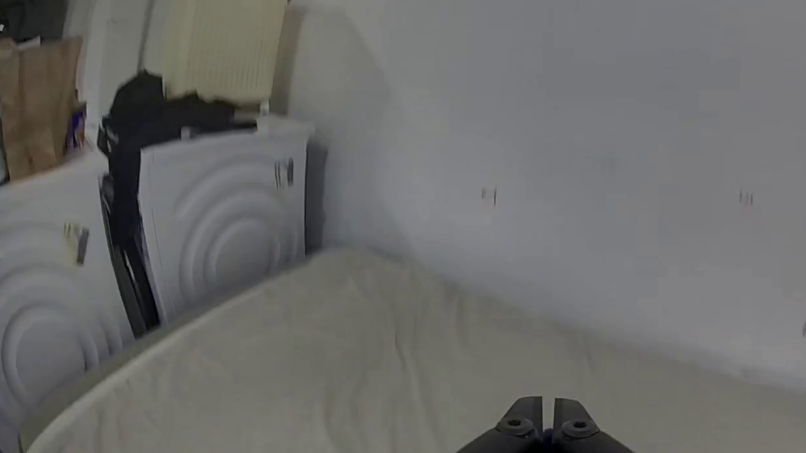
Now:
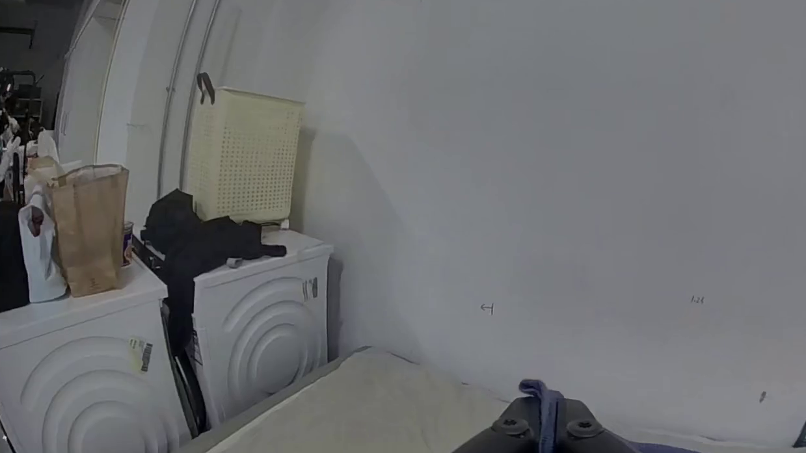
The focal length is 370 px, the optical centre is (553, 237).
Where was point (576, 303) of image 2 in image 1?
[597, 189]
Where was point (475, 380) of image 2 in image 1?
[471, 283]
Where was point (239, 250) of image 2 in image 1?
[199, 123]
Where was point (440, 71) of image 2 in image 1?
out of view
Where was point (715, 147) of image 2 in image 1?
[771, 17]
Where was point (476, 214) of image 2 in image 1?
[480, 79]
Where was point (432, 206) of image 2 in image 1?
[430, 73]
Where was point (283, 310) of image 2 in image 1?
[250, 196]
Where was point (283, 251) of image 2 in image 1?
[253, 128]
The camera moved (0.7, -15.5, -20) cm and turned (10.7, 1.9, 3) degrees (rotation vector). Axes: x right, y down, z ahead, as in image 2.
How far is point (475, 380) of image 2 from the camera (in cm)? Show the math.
Match in image 1: (471, 283)
Lens distortion: too large to triangulate
Depth: about 122.2 cm
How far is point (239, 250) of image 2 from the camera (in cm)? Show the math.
Match in image 1: (199, 123)
Lens distortion: too large to triangulate
Depth: about 81.6 cm
